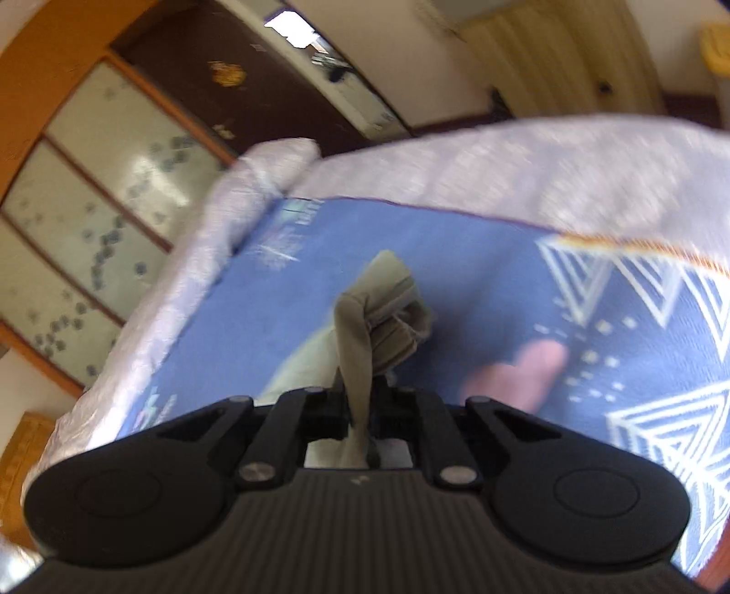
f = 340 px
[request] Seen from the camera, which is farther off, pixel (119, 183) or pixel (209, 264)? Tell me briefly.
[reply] Pixel (119, 183) sits farther back.
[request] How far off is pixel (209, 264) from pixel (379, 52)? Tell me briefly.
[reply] That's roughly 1.37 m.
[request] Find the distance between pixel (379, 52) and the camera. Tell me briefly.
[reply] It's 1.38 m away.
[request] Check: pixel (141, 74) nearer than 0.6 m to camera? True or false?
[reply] false
